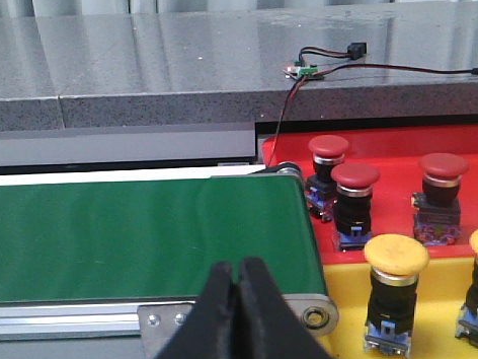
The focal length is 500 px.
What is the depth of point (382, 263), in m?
0.300
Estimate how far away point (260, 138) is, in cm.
59.7
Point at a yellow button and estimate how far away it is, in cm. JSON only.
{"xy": [396, 255], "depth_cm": 30.5}
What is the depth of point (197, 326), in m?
0.084
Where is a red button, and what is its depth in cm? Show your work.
Pixel: (351, 174)
Endpoints: (331, 173), (378, 177)
Size in the image = sqrt((378 - 331)^2 + (177 - 173)^2) = 47 px
True size: about 3.7 cm
Depth = focal length * true size / size in the image = 500 * 3.7 / 47 = 39.4 cm
